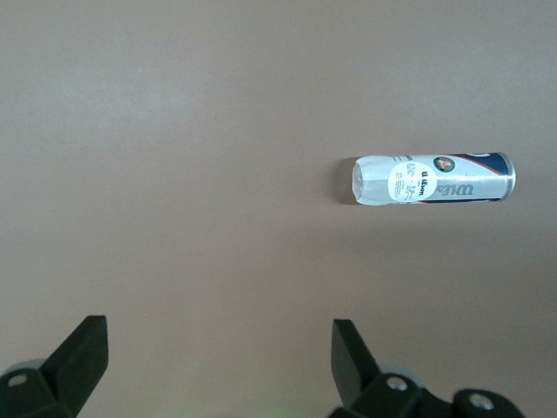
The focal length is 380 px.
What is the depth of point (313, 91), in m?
0.59
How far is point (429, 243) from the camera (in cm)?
63.0
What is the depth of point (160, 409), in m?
0.69
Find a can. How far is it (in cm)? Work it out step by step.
Position in the image: (465, 176)
Opposite edges: (352, 181), (514, 176)
Span in pixels = √((514 - 352)² + (181 - 176)²) = 162 px
Physical span ≈ 23.1 cm
Depth = focal length · physical span / span in pixels = 380 · 23.1 / 162 = 54.2 cm
